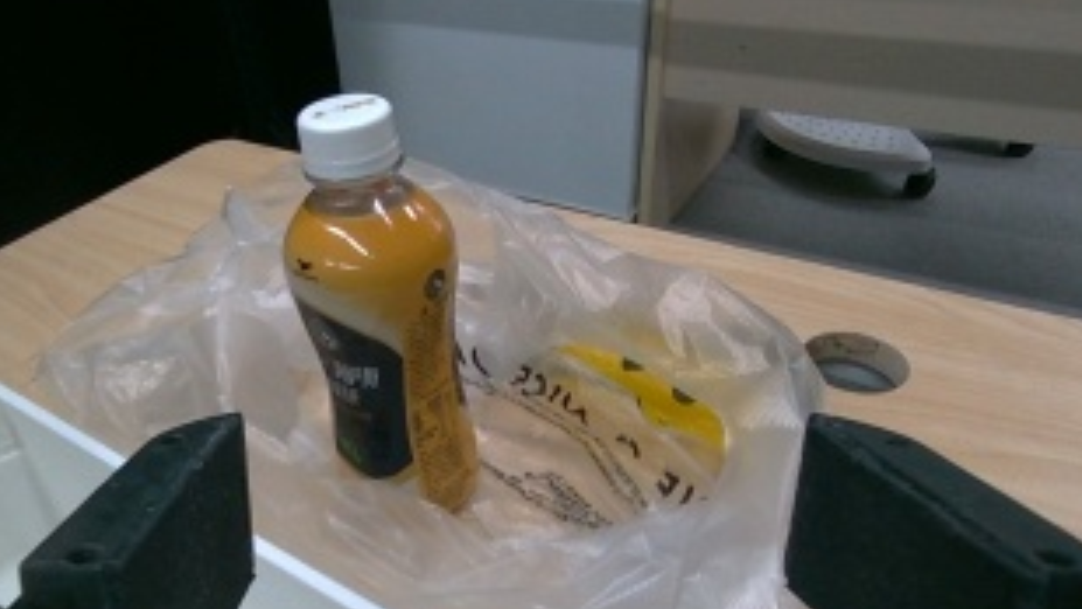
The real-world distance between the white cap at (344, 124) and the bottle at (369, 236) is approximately 3.4 centimeters.
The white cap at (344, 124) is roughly 2.7 centimeters across.
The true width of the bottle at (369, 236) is 5.1 centimeters.
